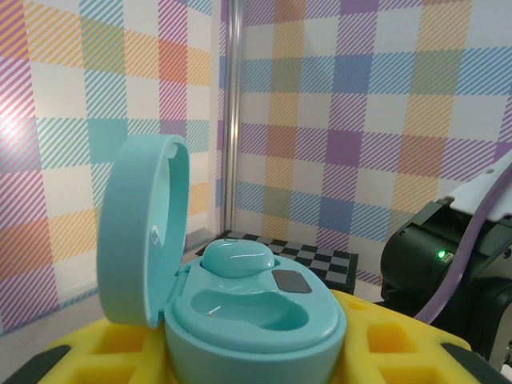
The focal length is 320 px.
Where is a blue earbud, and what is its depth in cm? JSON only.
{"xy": [228, 258], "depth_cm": 8.5}
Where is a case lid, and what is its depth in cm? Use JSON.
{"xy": [145, 211], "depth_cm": 5.5}
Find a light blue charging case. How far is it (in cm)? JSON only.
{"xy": [273, 338], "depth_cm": 5.5}
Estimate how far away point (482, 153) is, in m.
0.636
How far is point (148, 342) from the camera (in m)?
0.062
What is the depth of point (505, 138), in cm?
61.2
